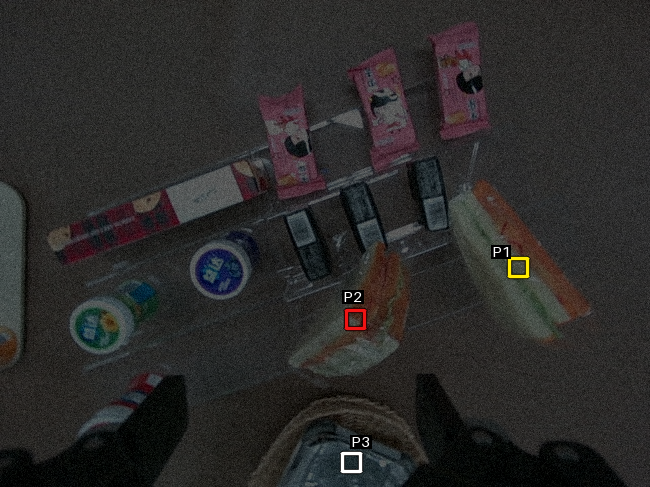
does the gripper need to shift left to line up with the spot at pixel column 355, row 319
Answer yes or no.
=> no
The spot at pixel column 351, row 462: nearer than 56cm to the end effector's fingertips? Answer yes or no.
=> yes
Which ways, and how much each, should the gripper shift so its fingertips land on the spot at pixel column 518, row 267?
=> 16.2cm right, 1.4cm up and 16.5cm forward in the gripper frame.
